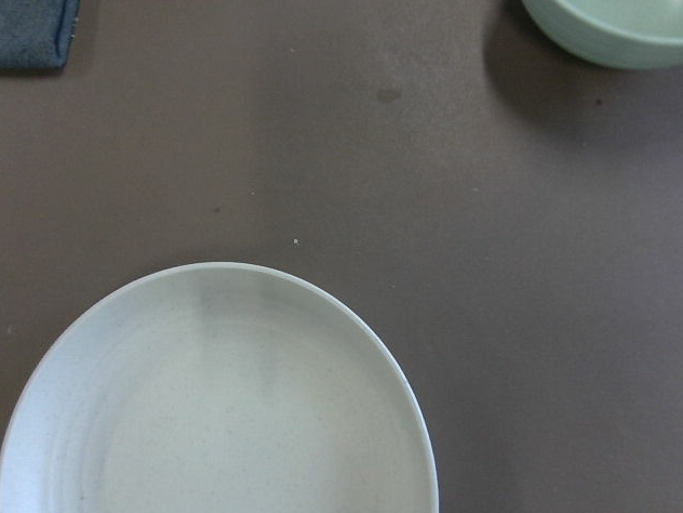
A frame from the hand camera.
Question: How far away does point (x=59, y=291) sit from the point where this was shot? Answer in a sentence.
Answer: Point (x=59, y=291) appears at a camera distance of 27.5 cm.

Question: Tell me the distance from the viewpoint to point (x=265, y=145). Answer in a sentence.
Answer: Looking through the camera, point (x=265, y=145) is about 27.7 cm away.

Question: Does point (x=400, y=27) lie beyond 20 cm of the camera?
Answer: Yep.

